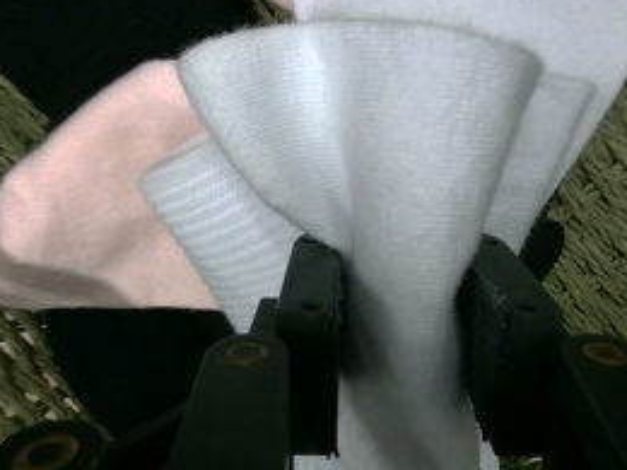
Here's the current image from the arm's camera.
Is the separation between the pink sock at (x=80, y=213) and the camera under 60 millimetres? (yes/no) No
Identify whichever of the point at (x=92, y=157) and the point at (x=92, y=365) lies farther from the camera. The point at (x=92, y=365)
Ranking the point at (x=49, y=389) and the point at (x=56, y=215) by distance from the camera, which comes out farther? The point at (x=49, y=389)
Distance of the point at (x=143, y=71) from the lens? Approx. 136 millimetres
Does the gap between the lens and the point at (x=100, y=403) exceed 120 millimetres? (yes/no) Yes
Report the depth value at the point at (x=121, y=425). Approx. 180 millimetres
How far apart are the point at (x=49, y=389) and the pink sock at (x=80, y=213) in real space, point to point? Approx. 63 millimetres
